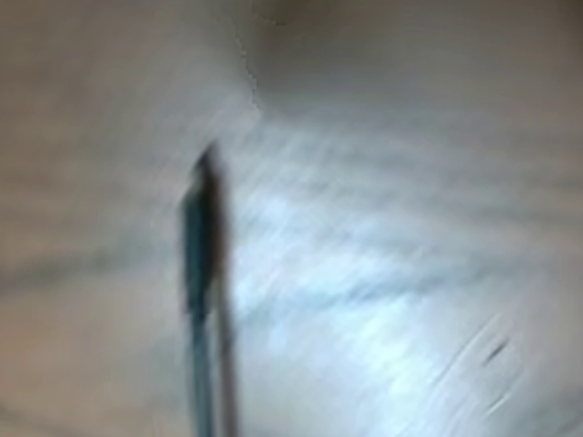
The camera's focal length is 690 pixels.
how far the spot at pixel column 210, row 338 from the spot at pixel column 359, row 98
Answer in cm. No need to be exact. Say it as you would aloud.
eight centimetres

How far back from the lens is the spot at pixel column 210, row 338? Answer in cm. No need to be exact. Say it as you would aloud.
eighteen centimetres

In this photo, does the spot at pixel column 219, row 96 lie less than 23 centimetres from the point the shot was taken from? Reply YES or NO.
YES

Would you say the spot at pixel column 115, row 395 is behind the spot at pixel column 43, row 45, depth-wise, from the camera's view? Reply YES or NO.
YES

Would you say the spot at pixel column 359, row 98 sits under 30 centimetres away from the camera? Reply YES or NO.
YES

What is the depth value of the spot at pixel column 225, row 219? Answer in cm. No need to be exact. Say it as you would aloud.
seventeen centimetres

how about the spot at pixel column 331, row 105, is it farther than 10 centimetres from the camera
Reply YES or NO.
YES

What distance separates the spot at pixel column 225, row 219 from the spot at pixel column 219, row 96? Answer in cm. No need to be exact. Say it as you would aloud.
three centimetres

